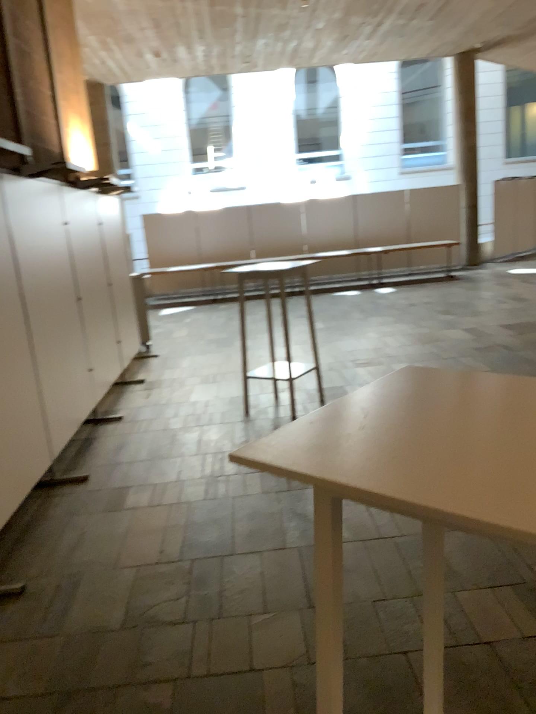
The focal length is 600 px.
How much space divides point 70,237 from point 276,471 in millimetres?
4495

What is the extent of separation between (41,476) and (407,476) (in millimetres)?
3498

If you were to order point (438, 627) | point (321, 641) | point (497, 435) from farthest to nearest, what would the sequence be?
point (438, 627)
point (321, 641)
point (497, 435)

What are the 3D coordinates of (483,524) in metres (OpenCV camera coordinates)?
(0.25, 0.20, 0.70)

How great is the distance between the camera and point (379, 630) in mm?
2221

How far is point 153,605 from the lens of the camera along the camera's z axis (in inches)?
98.1

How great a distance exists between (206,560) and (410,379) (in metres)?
1.88

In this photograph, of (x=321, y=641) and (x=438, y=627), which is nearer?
(x=321, y=641)

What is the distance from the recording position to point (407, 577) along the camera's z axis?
8.42 ft

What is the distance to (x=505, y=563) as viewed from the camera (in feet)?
8.38

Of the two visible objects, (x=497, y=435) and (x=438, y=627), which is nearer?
(x=497, y=435)

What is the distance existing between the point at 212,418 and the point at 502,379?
3680 millimetres

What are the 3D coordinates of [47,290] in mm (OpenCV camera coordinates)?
(-1560, -421, 4266)

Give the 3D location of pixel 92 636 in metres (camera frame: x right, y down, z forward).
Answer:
(-0.68, 1.12, 2.34)

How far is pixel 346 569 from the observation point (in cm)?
259

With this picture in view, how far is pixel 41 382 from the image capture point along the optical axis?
394 centimetres

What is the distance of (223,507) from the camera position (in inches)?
129

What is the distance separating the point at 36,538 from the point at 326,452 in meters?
2.70

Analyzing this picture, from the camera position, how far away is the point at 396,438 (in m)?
0.95

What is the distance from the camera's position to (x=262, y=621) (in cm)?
232

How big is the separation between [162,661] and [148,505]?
4.26 feet

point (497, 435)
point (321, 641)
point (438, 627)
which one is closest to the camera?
point (497, 435)
